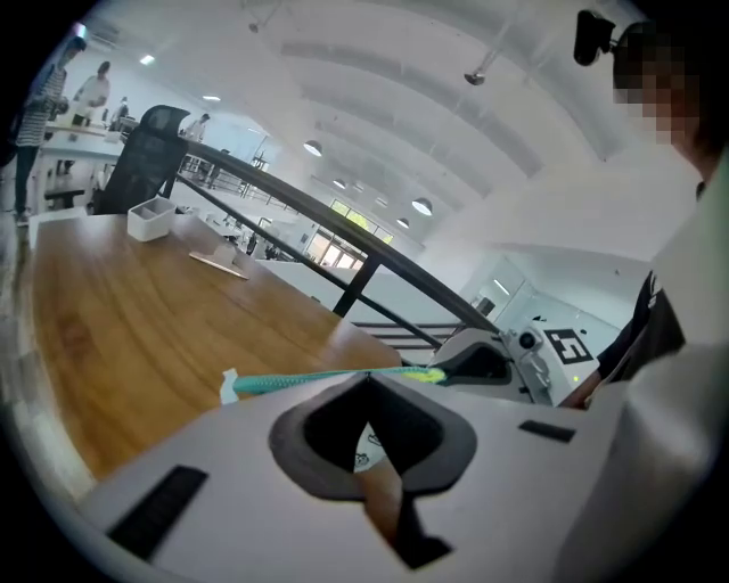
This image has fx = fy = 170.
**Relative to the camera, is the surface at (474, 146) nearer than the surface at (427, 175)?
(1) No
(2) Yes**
2

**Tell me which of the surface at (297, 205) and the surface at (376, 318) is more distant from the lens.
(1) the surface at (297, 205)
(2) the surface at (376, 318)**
2

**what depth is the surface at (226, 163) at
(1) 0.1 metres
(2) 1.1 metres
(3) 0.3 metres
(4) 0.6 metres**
4

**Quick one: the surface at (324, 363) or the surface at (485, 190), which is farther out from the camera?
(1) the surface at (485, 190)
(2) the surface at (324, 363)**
1

